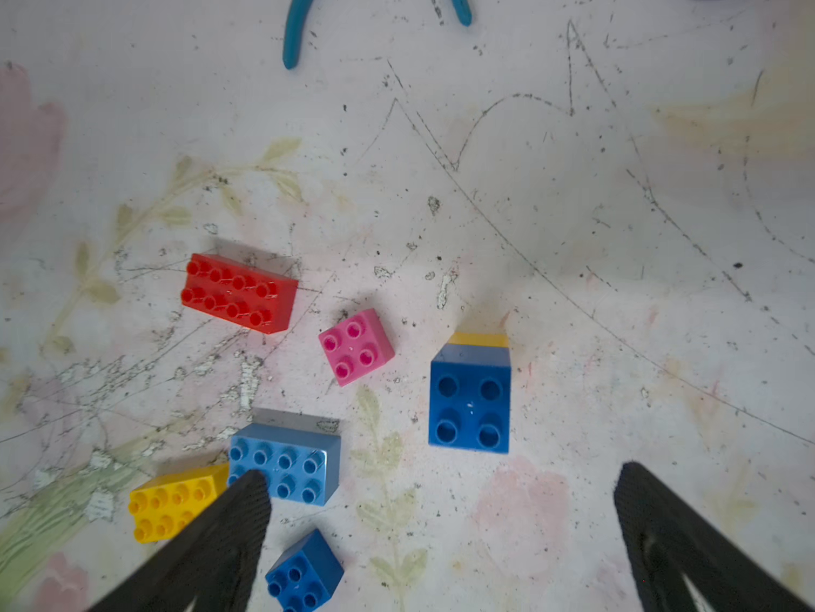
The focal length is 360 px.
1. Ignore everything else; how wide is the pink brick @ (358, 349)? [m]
Approximately 0.04 m.
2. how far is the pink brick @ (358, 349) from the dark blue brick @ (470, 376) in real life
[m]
Approximately 0.09 m.
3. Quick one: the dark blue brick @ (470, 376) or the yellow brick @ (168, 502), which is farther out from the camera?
The yellow brick.
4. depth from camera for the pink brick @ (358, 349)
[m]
Approximately 0.21 m.
